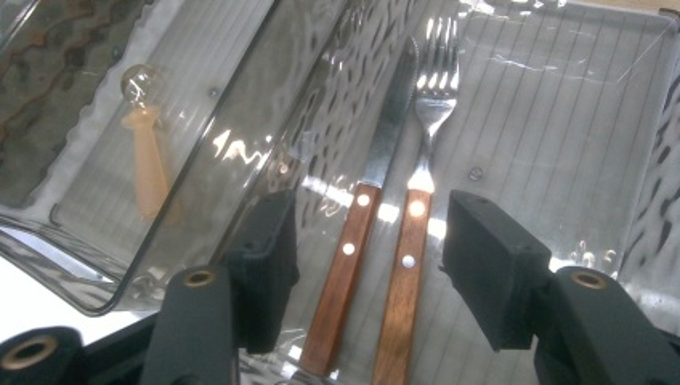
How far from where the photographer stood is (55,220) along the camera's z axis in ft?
0.794

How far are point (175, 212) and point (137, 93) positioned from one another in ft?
0.487

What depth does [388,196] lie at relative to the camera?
0.196 meters

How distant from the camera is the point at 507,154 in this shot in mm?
191

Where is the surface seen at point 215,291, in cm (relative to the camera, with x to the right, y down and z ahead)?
(-2.4, 1.9, 6.8)

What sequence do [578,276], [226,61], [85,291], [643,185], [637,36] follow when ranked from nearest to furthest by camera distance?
1. [578,276]
2. [85,291]
3. [643,185]
4. [637,36]
5. [226,61]

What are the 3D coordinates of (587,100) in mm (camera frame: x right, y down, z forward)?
(138, -52, 191)

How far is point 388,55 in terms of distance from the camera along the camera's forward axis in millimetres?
222

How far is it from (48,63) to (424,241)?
26.2 cm

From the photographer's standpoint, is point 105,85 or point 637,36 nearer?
point 637,36

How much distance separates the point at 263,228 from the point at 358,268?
0.108m

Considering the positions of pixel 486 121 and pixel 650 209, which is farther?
pixel 486 121

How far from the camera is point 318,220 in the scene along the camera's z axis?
7.85 inches

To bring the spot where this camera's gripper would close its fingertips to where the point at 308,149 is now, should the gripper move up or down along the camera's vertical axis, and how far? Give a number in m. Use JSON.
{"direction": "up", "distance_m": 0.029}

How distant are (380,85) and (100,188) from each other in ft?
0.675

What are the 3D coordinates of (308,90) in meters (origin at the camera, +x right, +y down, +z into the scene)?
(-0.013, -0.043, 0.145)

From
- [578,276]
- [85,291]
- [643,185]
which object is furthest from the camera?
[643,185]

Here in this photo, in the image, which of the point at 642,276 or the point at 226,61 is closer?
the point at 642,276

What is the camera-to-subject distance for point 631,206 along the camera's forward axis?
17.0 cm

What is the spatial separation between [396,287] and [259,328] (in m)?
0.107

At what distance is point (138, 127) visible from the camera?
23.1 centimetres

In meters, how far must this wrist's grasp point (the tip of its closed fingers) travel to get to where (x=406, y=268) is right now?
0.073

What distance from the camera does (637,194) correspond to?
0.170 metres

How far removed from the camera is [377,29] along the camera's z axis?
0.624ft

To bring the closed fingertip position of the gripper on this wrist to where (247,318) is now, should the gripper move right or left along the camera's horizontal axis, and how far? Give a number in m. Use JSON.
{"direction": "left", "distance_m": 0.029}

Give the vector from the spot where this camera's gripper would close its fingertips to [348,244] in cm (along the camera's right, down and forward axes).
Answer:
(-0.4, 1.9, 7.2)
